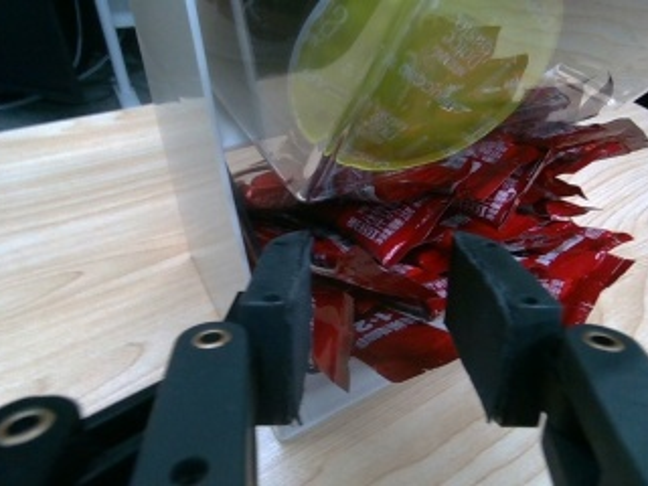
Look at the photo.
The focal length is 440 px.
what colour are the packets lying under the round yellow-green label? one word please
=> red
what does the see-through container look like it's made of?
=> it looks like it's made of clear plastic.
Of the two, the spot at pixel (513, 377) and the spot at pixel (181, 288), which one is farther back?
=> the spot at pixel (181, 288)
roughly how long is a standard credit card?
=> a standard credit card is about 8.6 cm long.
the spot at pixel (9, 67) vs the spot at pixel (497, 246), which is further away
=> the spot at pixel (9, 67)
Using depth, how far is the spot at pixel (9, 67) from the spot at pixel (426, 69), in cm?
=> around 166.9 centimetres
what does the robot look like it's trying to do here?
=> grab a small packet
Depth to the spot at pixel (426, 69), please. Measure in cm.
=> around 8.2 centimetres
